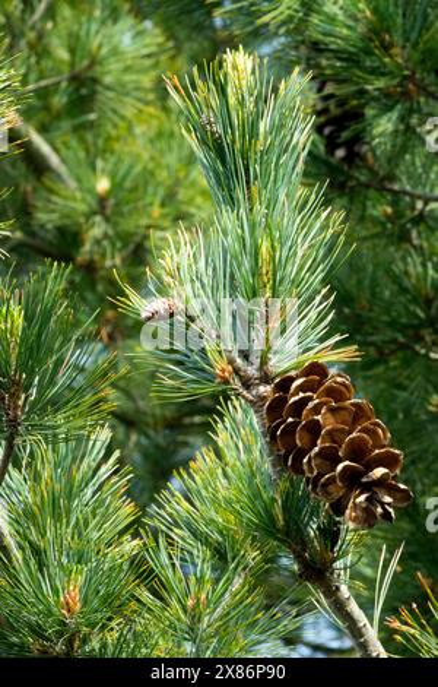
Q: How much does the pine cone at 336,445 measure along its longest side?
A: 95 mm
